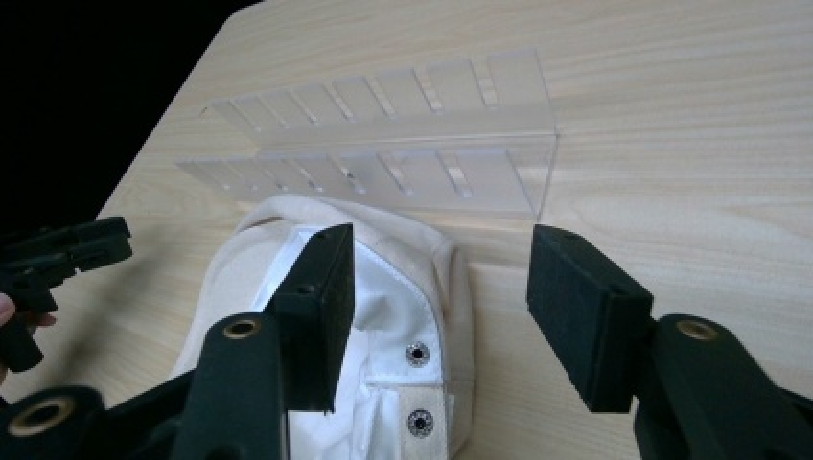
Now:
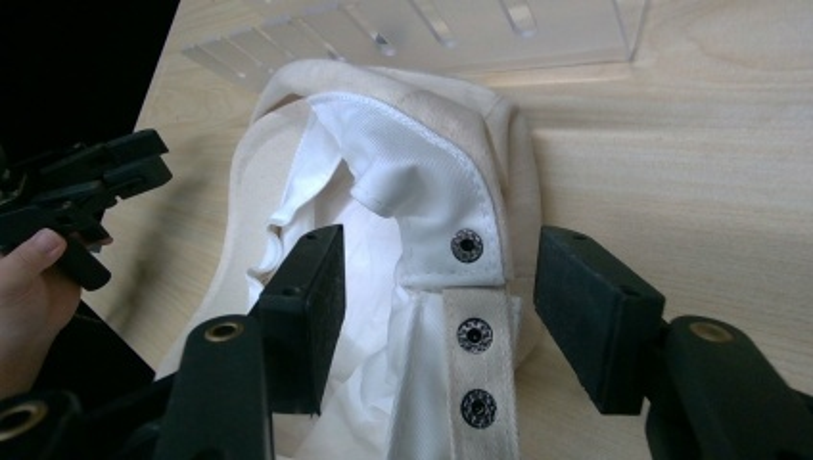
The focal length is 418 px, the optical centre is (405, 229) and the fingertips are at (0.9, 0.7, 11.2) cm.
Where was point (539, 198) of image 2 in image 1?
[472, 317]
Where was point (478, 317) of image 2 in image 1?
[424, 409]
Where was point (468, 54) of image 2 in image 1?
[422, 201]
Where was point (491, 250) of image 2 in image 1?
[435, 358]
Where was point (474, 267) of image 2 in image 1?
[422, 371]
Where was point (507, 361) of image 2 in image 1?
[443, 444]
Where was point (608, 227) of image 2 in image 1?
[522, 343]
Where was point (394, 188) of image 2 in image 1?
[369, 310]
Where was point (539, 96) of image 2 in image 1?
[473, 237]
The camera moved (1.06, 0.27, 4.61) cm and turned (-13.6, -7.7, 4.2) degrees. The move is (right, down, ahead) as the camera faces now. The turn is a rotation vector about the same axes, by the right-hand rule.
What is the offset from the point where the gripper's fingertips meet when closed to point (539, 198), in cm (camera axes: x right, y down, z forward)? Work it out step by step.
In image 1: (472, 317)
Lens distortion: small
Without the rotation = (472, 317) rotated by (13.6, 7.7, -4.2) degrees = (532, 210)
Shift in y = 210 - 198 = 12 px
Pixels from centre = 210 - 229 = -19 px
Depth = (focal length * move down - pixels from centre * move ahead) / shift = (418 * 0.27 - (-19) * 4.61) / 12 = (112.86 - (-87.59)) / 12 = 200.45 / 12 = 16.7 cm
Right of the camera = (x - centre x) * depth / focal length = (539 - 405) * 16.7 / 418 = 5.4 cm
Down from the camera = (y - centre y) * depth / focal length = (198 - 229) * 16.7 / 418 = -1.2 cm
Offset = (right, down, depth) - fingertips = (5.4, -1.2, 16.7) - (0.9, 0.7, 11.2) = (4.5, -1.9, 5.5) cm
Is that point where the fingertips would close? no
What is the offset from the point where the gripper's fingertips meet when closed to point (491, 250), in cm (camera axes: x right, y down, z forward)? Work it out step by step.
In image 1: (435, 358)
Lens distortion: small
Without the rotation = (435, 358) rotated by (13.6, 7.7, -4.2) degrees = (496, 252)
Shift in x = 496 - 491 = 5 px, too small to triangulate
Depth: about 9.4 cm
Right of the camera = (x - centre x) * depth / focal length = (491 - 405) * 9.4 / 418 = 1.9 cm
Down from the camera = (y - centre y) * depth / focal length = (250 - 229) * 9.4 / 418 = 0.5 cm
Offset = (right, down, depth) - fingertips = (1.9, 0.5, 9.4) - (0.9, 0.7, 11.2) = (1.0, -0.2, -1.8) cm
Is that point where the fingertips would close? yes
